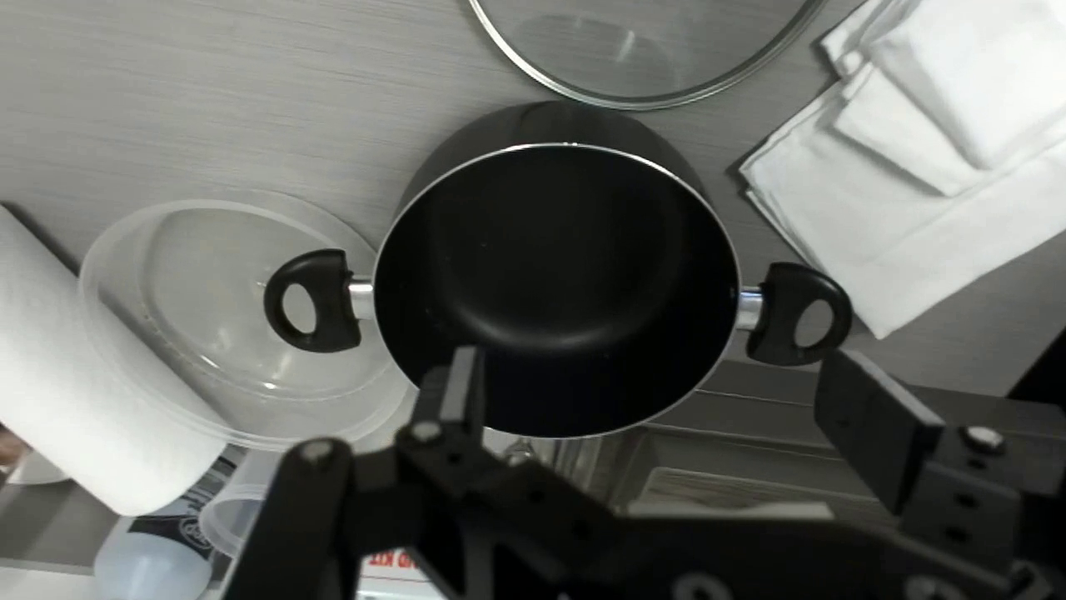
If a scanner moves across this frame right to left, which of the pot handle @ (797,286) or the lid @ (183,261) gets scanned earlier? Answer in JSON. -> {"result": "the pot handle"}
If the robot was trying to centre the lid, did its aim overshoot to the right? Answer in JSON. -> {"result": "yes"}
